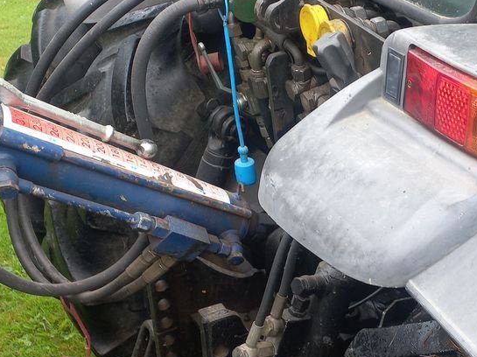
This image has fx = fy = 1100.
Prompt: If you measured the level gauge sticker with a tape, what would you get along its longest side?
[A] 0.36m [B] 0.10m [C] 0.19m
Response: A

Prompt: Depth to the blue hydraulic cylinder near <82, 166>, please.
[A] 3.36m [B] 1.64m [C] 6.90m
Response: B

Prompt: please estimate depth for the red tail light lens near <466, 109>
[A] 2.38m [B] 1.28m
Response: B

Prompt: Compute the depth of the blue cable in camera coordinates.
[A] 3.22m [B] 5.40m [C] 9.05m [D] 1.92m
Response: D

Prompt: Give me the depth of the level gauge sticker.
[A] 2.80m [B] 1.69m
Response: B

